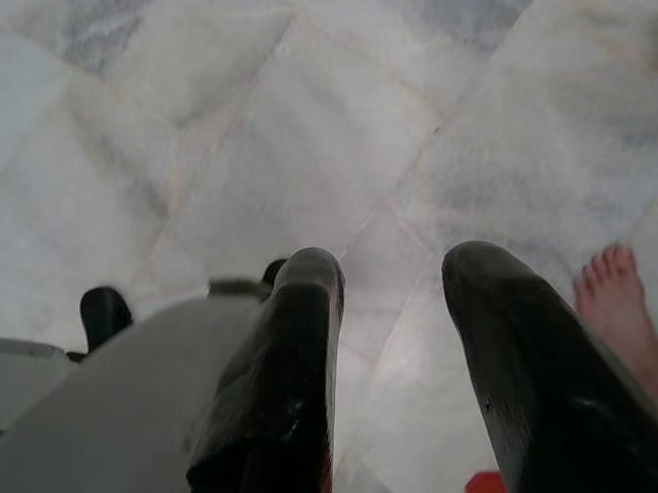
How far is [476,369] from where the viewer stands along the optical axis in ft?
0.252

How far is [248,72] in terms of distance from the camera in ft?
2.070

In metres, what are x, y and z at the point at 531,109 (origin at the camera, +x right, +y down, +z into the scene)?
(0.307, -0.202, 0.630)

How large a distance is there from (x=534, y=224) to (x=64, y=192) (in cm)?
73.2

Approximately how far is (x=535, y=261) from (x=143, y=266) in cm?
61.1

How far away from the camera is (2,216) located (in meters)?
0.652

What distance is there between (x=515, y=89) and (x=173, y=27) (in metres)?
0.528

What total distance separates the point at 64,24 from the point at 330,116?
43.0cm

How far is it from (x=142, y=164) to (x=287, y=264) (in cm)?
62.0

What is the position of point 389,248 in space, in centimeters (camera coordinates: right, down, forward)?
(9.3, 0.9, 64.3)

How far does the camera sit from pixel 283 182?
0.639 m

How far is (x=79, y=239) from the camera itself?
650 millimetres

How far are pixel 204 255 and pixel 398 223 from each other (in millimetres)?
305

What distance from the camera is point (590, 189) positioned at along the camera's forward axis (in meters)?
0.640

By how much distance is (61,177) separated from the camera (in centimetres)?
64.5

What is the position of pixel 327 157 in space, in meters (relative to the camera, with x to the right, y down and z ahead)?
(-0.002, -0.129, 0.637)

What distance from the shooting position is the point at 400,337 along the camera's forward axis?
647 millimetres

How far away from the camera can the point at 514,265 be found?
87mm
